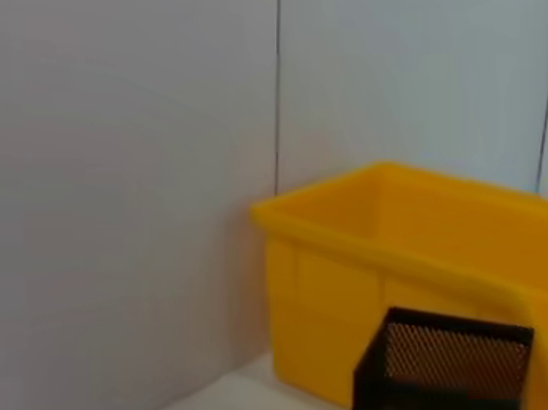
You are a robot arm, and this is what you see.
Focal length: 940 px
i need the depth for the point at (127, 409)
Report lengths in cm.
54.9
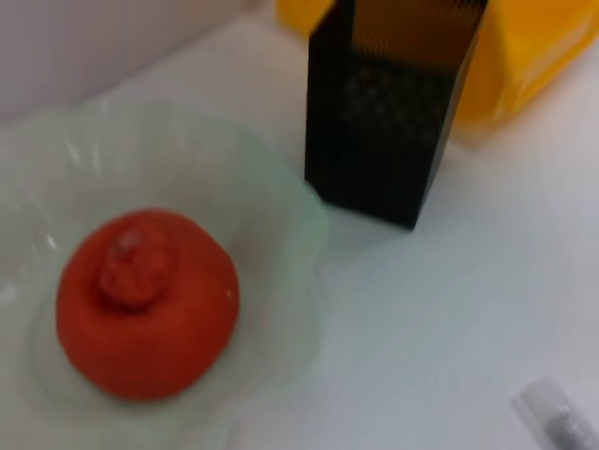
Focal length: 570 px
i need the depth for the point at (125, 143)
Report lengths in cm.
32.6
